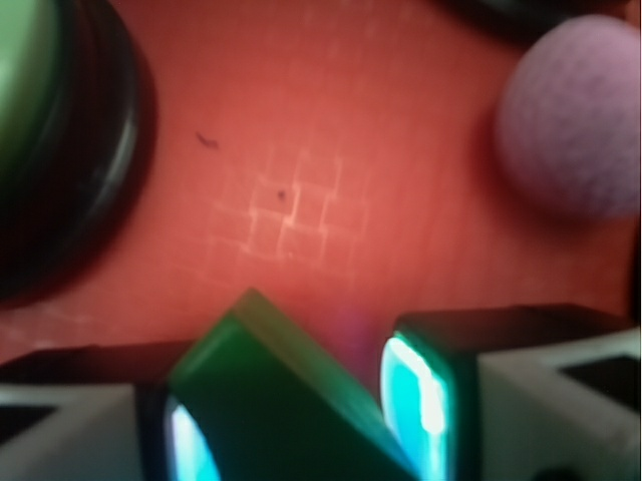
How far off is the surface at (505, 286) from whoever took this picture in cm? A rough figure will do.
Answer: 8
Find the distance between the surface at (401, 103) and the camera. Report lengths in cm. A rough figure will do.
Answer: 8
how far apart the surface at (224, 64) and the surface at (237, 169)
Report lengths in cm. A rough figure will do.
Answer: 3
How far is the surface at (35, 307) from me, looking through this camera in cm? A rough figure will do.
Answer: 7
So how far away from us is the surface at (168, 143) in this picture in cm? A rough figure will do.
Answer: 8
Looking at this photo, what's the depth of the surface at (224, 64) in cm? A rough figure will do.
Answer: 8
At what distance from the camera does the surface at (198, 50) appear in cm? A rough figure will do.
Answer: 8
